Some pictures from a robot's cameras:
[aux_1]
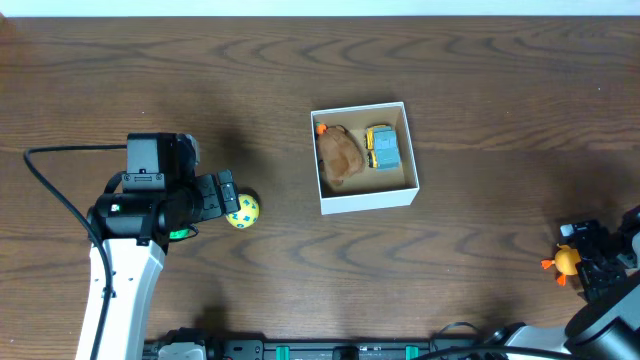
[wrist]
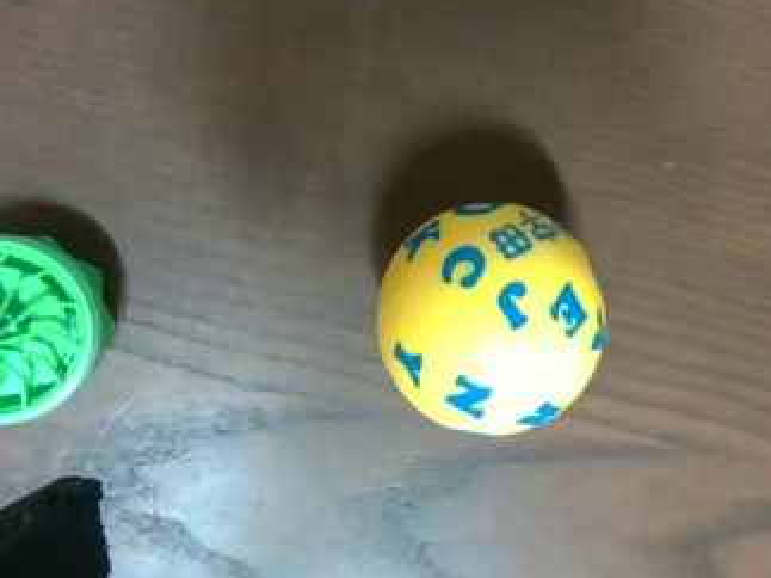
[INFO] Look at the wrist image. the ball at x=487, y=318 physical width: 0.062 metres
